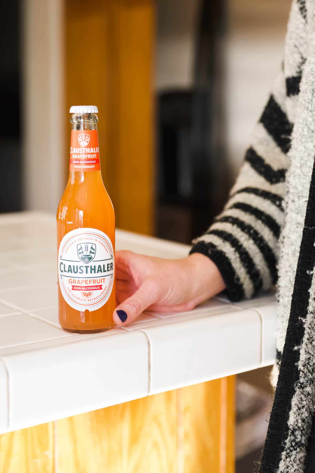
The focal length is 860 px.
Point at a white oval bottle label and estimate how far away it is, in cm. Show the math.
Location: (85, 268)
Endpoints: (85, 228), (85, 309)
Span in pixels = 309 - 228 = 81 px
Actual span ~ 8.2 cm
Depth = focal length * actual span / span in pixels = 860 * 8.2 / 81 = 87.1 cm
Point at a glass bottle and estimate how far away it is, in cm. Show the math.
Location: (85, 234)
Endpoints: (85, 105), (87, 332)
Span in pixels = sqrt((87 - 85)**2 + (332 - 105)**2) = 227 px
Actual span ~ 23.1 cm
Depth = focal length * actual span / span in pixels = 860 * 23.1 / 227 = 87.5 cm
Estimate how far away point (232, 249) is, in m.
1.023
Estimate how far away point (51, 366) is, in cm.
82.1
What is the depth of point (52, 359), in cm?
82.4
